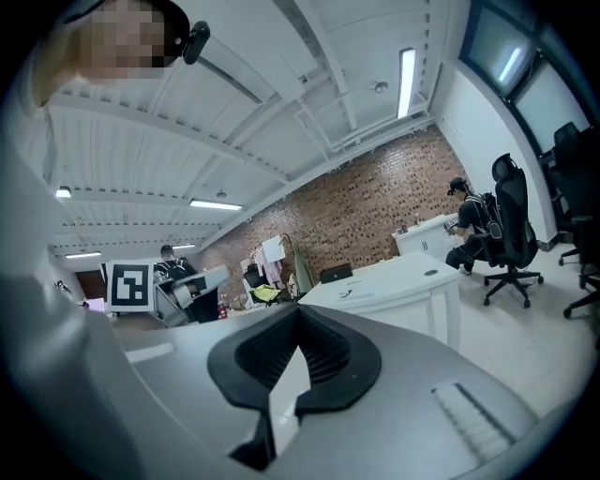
the surface at <327, 180> distance to camera ... 2.77m
closer to camera (the book at pixel <351, 293> vs the surface at <306, 142>) ... The book at pixel <351, 293>
the surface at <397, 201> vs the table at pixel <403, 277> nearer ... The table at pixel <403, 277>
estimated depth of the surface at <419, 150> ... 1.89m
measured distance the table at pixel <403, 277> to the surface at <327, 180> ... 2.57m
